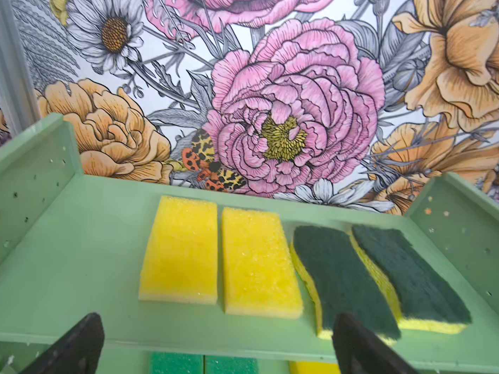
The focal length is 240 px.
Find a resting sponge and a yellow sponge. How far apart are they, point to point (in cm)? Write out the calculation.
Resting sponge: pixel (429, 307), depth: about 21.9 cm
Yellow sponge: pixel (179, 270), depth: about 21.4 cm
Gap in the image plane: about 23.2 cm
Depth gap = 21.9 - 21.4 = 0.5 cm
Straight-line distance = sqrt(gap in the image plane^2 + depth gap^2) = sqrt(23.2^2 + 0.5^2) = 23.2 cm
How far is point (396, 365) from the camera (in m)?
0.066
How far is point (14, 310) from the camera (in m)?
0.188
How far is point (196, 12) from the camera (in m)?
0.368
